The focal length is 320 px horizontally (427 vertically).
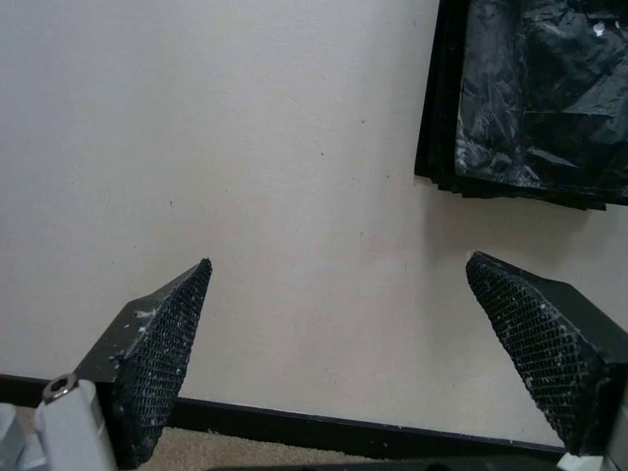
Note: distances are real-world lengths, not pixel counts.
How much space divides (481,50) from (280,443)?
572mm

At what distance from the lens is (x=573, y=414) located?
0.271 feet

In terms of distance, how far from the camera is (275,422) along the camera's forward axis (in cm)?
59.2

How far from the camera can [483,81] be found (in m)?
0.375

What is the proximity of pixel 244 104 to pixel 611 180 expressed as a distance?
0.483 m

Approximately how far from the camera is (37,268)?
56.9 cm

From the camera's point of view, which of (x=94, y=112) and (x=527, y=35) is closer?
(x=527, y=35)

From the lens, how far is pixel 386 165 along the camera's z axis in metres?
0.492

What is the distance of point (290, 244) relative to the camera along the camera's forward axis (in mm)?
528

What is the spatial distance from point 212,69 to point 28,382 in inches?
22.90

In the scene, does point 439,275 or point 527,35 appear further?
point 439,275

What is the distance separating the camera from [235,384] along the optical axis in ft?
1.908

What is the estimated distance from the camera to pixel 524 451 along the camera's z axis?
55.8 centimetres

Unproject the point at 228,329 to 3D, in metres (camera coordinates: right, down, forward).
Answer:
(-0.148, 0.119, 0.562)

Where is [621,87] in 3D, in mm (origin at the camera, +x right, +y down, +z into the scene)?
(347, -128, 353)

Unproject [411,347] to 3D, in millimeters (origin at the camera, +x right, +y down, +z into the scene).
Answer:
(170, 138, 543)

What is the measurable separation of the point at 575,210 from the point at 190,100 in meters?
0.610

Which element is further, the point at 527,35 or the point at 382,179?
the point at 382,179

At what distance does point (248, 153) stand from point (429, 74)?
285 millimetres

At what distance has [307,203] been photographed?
51.4cm

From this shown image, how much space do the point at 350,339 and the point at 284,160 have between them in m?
0.252
